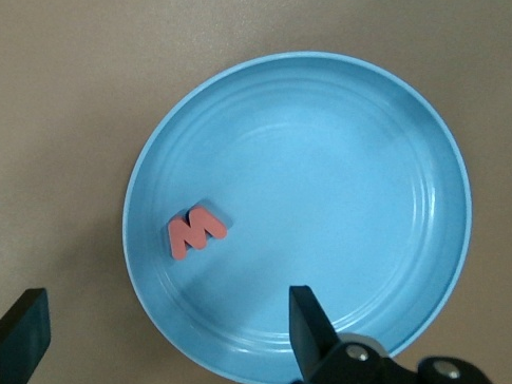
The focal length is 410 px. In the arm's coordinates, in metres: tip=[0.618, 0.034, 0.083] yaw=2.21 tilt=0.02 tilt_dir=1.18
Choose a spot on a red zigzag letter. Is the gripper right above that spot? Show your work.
Red zigzag letter: pixel (202, 222)
Where the gripper would land: (175, 227)
Offset right in the picture ≈ 0.016 m
Offset up in the picture ≈ 0.003 m
Picture right, in the arm's axes = (cos(yaw), sin(yaw)) = (cos(2.21), sin(2.21)) = (-0.597, 0.803)
Picture up, in the arm's axes = (-sin(yaw), cos(yaw)) = (-0.803, -0.597)
Move = offset right × picture right + offset up × picture up = 0.016 × (-0.597, 0.803) + 0.003 × (-0.803, -0.597) = (-0.012, 0.011) m
Target = tip + move = (0.618, 0.034) + (-0.012, 0.011) = (0.606, 0.045) m
Length of the move = √((-0.012)² + 0.011²) = 0.016 m
Lined up (within 0.02 m)? 0.016 < 0.02, so yes
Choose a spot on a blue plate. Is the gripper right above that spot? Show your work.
Blue plate: pixel (328, 168)
Where the gripper would land: (175, 227)
Offset right in the picture ≈ 0.092 m
Offset up in the picture ≈ 0.034 m
Picture right, in the arm's axes = (cos(yaw), sin(yaw)) = (cos(2.21), sin(2.21)) = (-0.597, 0.803)
Picture up, in the arm's axes = (-sin(yaw), cos(yaw)) = (-0.803, -0.597)
Move = offset right × picture right + offset up × picture up = 0.092 × (-0.597, 0.803) + 0.034 × (-0.803, -0.597) = (-0.082, 0.054) m
Target = tip + move = (0.618, 0.034) + (-0.082, 0.054) = (0.536, 0.088) m
Length of the move = √((-0.082)² + 0.054²) = 0.098 m
Lined up (within 0.02 m)? 0.098 ≥ 0.02, so no
